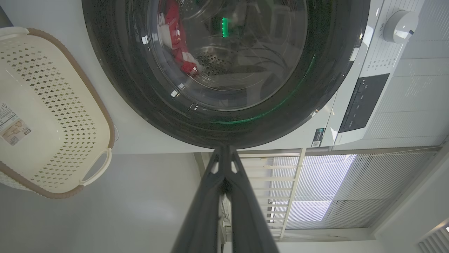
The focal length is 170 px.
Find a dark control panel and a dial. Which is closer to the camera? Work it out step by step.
Dark control panel: pixel (365, 102), depth ≈ 40.2 cm
Dial: pixel (400, 26), depth ≈ 29.3 cm
Depths: 29.3 < 40.2
Closer to the camera: dial
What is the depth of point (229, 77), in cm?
42.9
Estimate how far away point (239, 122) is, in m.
0.402
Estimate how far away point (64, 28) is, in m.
0.327
